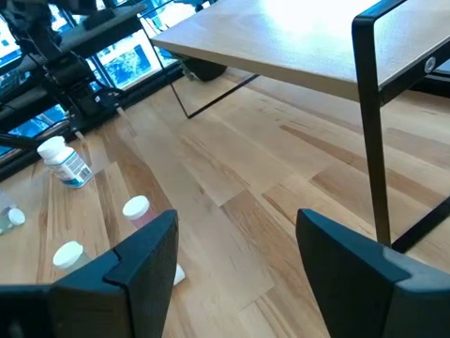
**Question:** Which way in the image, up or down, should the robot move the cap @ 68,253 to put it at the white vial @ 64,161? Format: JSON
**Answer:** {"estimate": "up"}

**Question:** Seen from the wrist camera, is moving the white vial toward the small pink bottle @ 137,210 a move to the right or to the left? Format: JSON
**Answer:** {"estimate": "right"}

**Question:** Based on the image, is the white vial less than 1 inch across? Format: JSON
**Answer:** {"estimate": false}

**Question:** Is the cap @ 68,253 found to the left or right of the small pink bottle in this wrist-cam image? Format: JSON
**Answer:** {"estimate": "left"}

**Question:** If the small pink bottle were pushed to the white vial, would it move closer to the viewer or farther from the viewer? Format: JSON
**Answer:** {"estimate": "farther"}

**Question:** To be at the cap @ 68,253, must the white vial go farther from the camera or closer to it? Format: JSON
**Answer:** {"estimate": "closer"}

